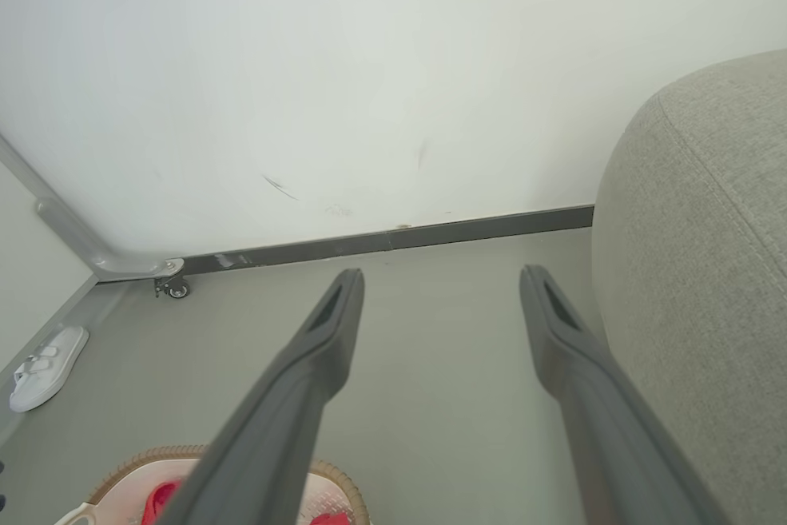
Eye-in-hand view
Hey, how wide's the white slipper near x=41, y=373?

7.3 centimeters

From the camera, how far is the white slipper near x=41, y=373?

67.5 centimeters

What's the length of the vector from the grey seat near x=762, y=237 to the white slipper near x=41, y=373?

97.9 centimeters

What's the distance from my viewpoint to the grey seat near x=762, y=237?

18.3 centimeters

